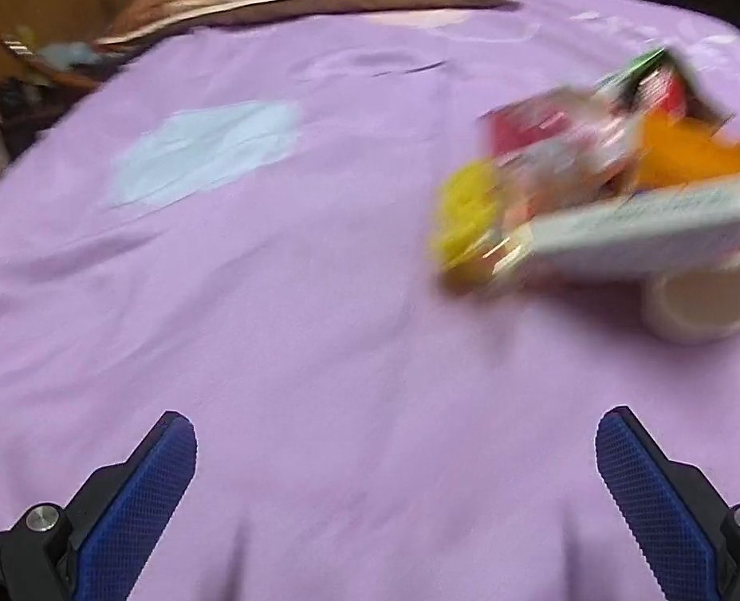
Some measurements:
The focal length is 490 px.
**what is distance of the spot at (76, 273) to the camera**
The camera is 261 mm from the spot at (76, 273).

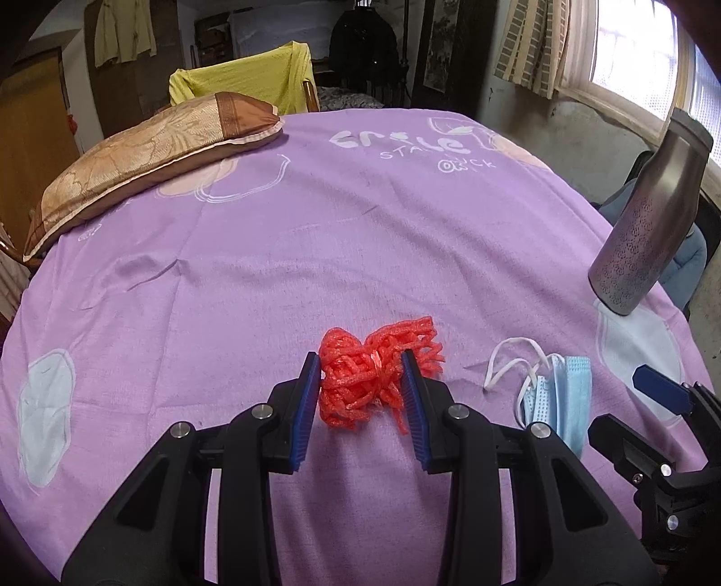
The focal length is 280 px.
**what is distance of the spot at (214, 487) to the camera**
The camera is 109 mm from the spot at (214, 487).

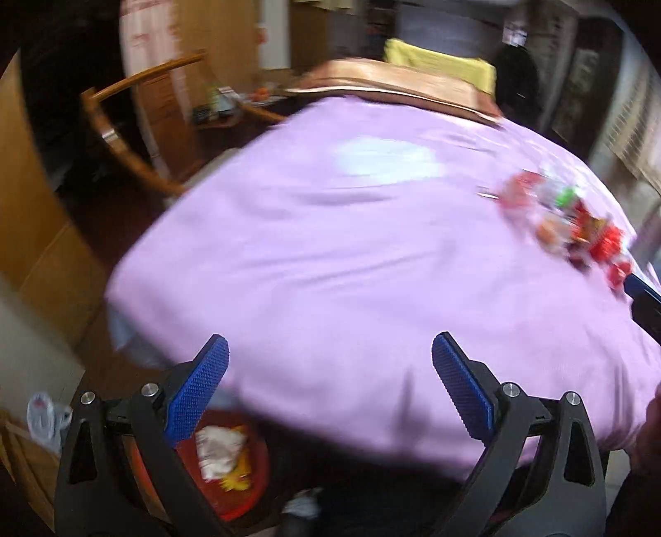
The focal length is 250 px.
**what is distance of the spot at (388, 302) to the camera**
The camera is 180 mm from the spot at (388, 302).

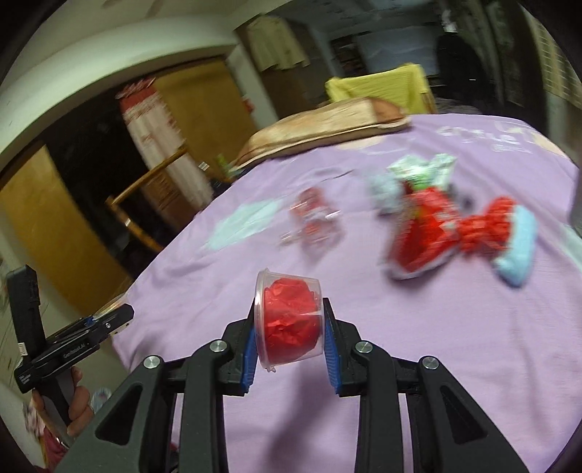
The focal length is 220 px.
**what is distance of the spot at (324, 88) to the camera**
The camera is 2366 mm from the spot at (324, 88).

